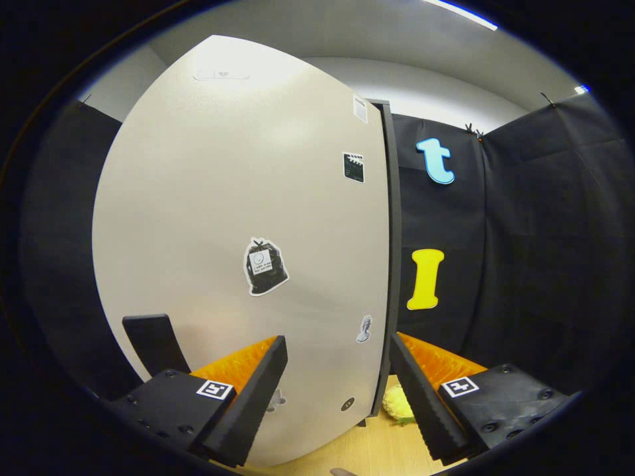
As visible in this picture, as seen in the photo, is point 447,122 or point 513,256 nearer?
point 513,256

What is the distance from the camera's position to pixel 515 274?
0.624 meters

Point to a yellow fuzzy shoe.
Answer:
(398, 403)

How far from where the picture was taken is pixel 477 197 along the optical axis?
0.785 metres

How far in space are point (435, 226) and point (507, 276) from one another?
443 millimetres

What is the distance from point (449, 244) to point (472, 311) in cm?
41.5

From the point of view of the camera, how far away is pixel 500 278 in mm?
703

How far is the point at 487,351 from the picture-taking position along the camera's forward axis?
2.141 ft

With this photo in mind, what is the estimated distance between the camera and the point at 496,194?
29.21 inches

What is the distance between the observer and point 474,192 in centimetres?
78.6

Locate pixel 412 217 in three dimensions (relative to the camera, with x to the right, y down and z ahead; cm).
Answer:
(37.2, -9.5, 79.6)

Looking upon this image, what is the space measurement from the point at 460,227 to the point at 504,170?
0.418m

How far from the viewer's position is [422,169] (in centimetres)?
79.6

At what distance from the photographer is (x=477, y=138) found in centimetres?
79.3

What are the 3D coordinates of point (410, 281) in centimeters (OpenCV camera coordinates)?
(37.0, 19.9, 79.6)

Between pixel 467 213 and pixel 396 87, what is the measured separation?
0.841 m
